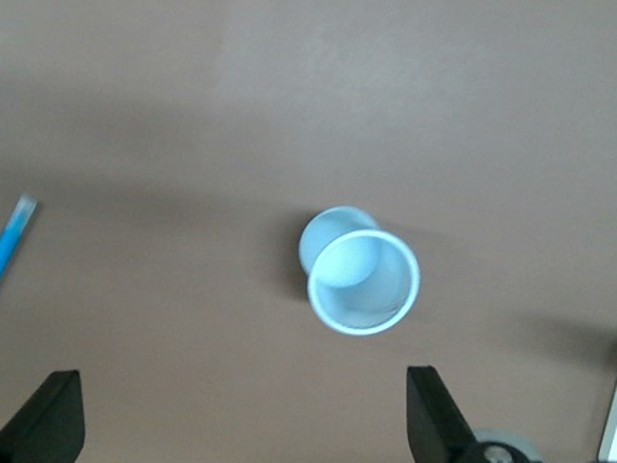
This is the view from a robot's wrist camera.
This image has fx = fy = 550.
Would the pale blue cup survive a crop that discards everything to the left of the gripper? Answer: Yes.
If the gripper moved left, as seen from its wrist camera, would that carry it toward the pale blue cup? Answer: No.
